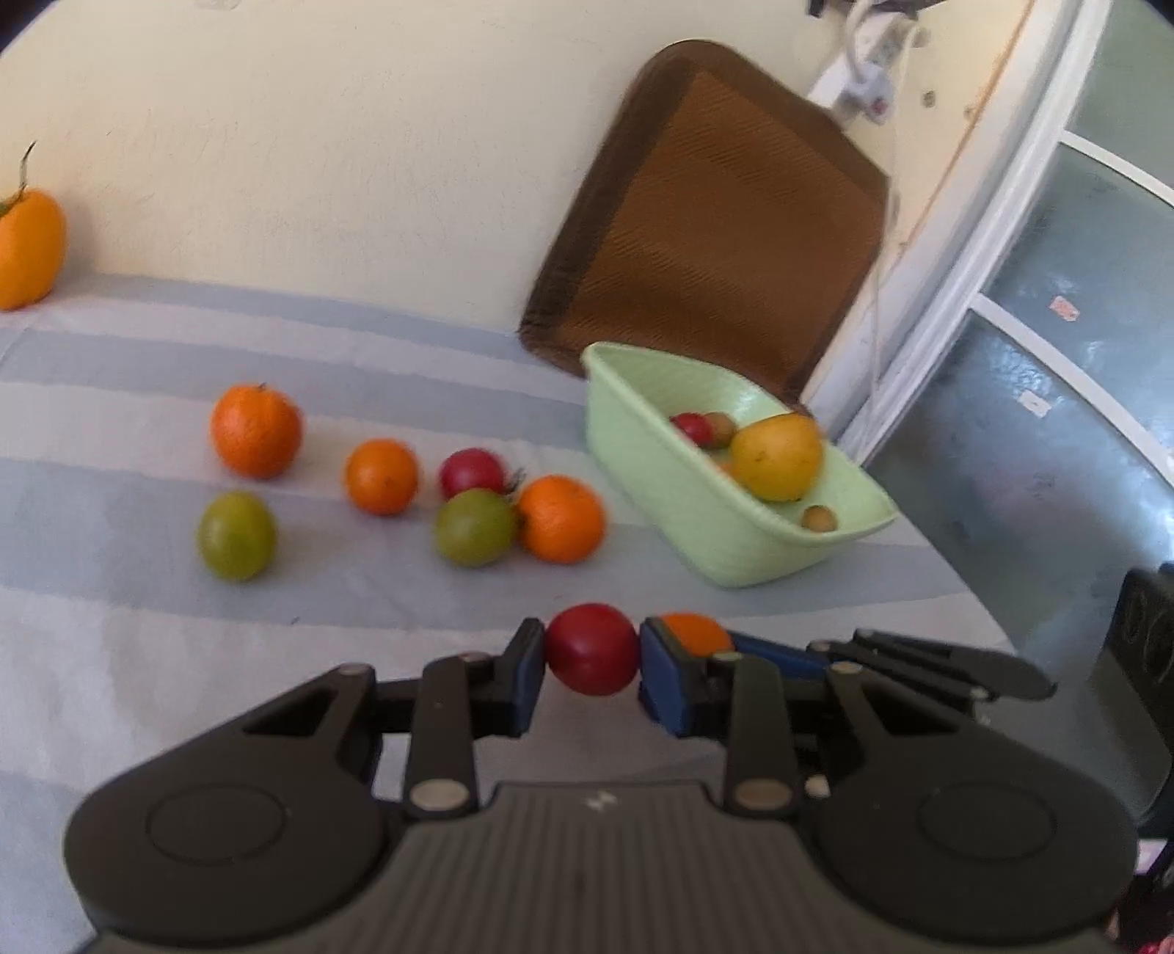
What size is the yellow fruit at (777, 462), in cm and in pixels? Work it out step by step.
Actual size ~ 5.3 cm
Opposite edges: (771, 417), (784, 501)
Size in pixels = sqrt((784 - 771)**2 + (501 - 417)**2) = 85 px
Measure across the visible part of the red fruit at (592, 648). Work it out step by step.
Actual size ~ 2.5 cm
Opposite edges: (592, 603), (592, 695)
Size in pixels = 695 - 603 = 92 px
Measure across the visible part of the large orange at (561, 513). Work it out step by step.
Actual size ~ 3.6 cm
Opposite edges: (559, 475), (565, 563)
Size in pixels = sqrt((565 - 559)**2 + (563 - 475)**2) = 88 px
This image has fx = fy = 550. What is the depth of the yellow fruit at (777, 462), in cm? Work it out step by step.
Distance = focal length * actual size / size in pixels = 550 * 5.3 / 85 = 34.3 cm
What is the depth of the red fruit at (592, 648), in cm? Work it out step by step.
Distance = focal length * actual size / size in pixels = 550 * 2.5 / 92 = 14.9 cm
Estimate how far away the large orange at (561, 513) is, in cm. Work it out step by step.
Distance = focal length * actual size / size in pixels = 550 * 3.6 / 88 = 22.5 cm
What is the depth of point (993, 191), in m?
0.463
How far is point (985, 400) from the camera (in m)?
0.512
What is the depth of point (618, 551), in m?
0.254
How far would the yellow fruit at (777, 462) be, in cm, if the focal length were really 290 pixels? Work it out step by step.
Distance = focal length * actual size / size in pixels = 290 * 5.3 / 85 = 18.1 cm
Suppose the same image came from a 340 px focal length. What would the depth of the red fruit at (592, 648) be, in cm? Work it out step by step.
Distance = focal length * actual size / size in pixels = 340 * 2.5 / 92 = 9.2 cm
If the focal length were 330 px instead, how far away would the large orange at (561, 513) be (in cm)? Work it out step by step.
Distance = focal length * actual size / size in pixels = 330 * 3.6 / 88 = 13.5 cm
